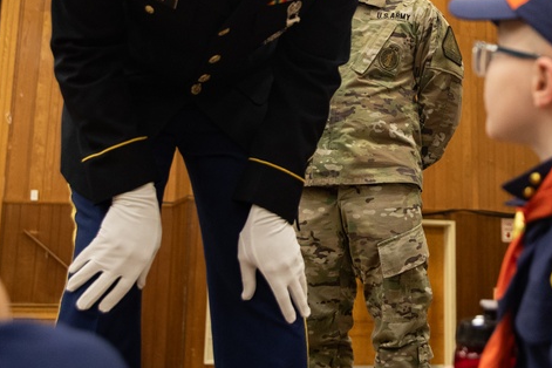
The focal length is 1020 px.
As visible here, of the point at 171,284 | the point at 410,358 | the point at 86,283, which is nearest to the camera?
the point at 86,283

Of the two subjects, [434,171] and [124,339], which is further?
[434,171]

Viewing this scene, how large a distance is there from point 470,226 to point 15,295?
3.67 meters

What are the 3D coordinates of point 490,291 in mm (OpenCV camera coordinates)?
(1748, 871, 8388)

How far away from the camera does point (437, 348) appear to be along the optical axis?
26.2 feet

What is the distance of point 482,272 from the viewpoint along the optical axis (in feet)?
27.5

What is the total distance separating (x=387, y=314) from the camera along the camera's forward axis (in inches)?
101

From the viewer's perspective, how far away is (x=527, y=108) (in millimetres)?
1085

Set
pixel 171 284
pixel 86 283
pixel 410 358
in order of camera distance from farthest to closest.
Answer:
pixel 171 284 → pixel 410 358 → pixel 86 283

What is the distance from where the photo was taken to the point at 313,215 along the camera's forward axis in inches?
105

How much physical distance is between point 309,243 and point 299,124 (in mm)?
866

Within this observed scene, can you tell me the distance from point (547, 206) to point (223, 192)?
847 mm

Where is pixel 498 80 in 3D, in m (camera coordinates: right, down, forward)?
(0.24, -0.11, 1.10)

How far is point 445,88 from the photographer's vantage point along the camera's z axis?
112 inches

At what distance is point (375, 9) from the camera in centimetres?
284

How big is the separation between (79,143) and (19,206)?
6.37 metres

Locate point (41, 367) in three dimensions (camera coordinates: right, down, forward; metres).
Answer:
(-0.14, 0.11, 0.63)

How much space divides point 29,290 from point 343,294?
5.47m

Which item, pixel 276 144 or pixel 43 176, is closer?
pixel 276 144

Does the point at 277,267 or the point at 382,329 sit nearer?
the point at 277,267

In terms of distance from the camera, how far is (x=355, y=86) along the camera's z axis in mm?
2792

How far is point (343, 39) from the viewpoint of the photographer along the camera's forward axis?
6.31ft

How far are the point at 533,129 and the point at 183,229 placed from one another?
20.9 ft
